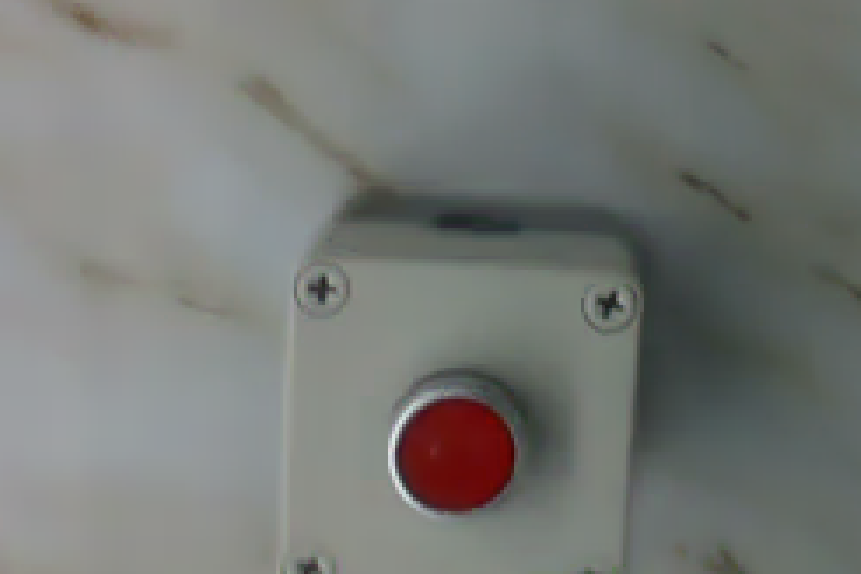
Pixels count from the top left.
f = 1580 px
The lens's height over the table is 385 millimeters.
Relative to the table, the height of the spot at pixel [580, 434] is 86 millimeters.
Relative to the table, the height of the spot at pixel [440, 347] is 86 millimeters.
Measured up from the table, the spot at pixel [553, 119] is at 0 millimeters.
